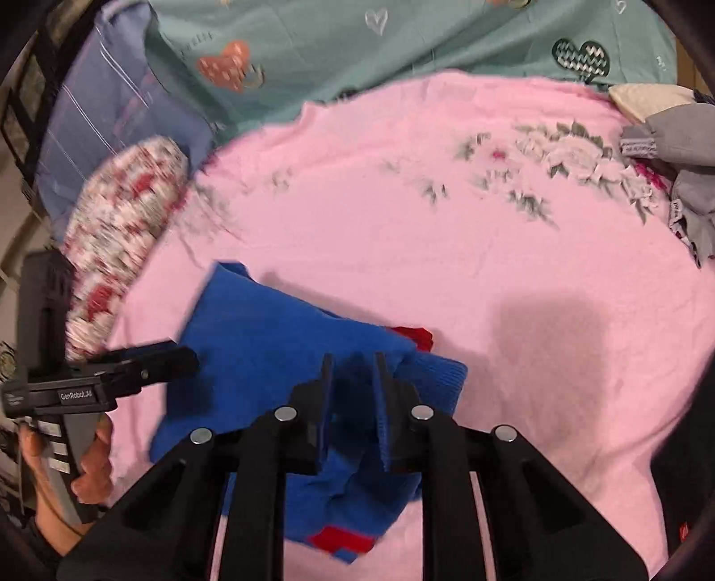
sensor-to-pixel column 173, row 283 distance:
0.381 m
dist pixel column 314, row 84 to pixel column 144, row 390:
0.624 m
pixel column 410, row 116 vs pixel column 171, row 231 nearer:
Pixel column 410, row 116
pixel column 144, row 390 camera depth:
0.279 m
